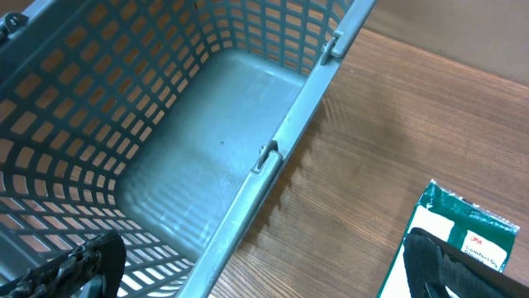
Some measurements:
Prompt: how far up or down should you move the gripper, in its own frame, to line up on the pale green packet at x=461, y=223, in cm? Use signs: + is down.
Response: 20.8

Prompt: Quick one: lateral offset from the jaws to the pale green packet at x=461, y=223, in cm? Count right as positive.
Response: 30.0

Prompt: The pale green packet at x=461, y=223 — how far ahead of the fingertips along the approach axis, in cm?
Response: 24.4

